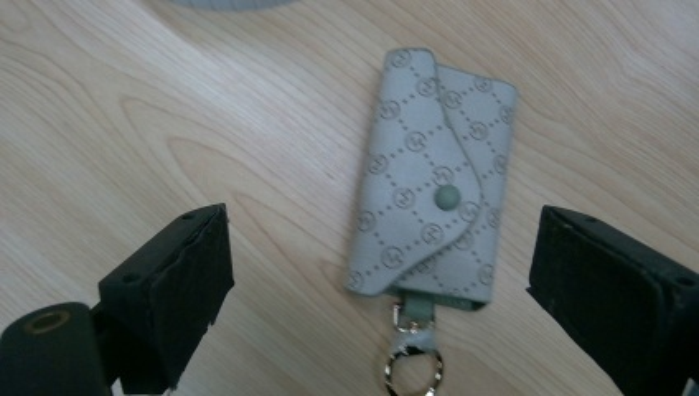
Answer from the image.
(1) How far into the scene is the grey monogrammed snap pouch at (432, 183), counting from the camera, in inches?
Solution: Approximately 5.8in
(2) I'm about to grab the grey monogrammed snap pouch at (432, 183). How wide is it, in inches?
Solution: Approximately 2.4in
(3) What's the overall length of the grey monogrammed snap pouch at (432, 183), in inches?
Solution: Approximately 3.9in
